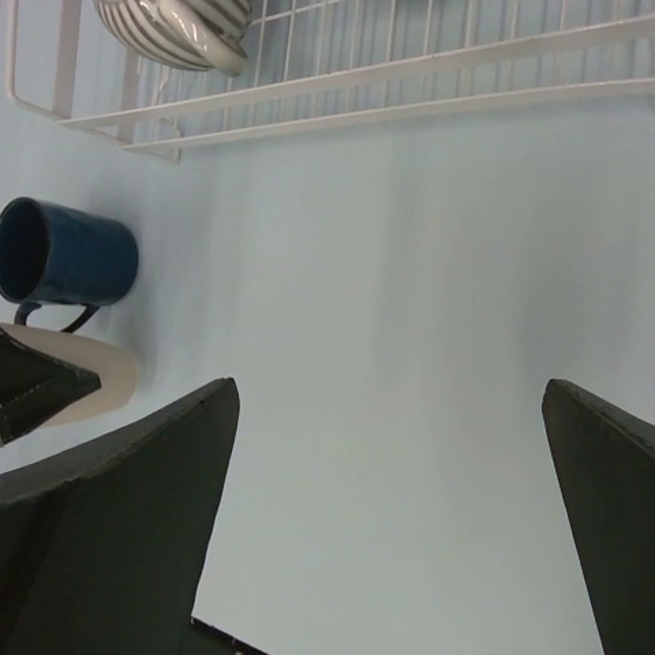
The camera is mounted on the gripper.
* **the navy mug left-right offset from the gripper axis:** 10.5 in left
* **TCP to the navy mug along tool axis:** 9.0 in
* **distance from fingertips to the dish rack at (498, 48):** 6.9 in
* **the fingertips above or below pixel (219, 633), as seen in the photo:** above
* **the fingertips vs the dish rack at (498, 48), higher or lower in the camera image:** lower
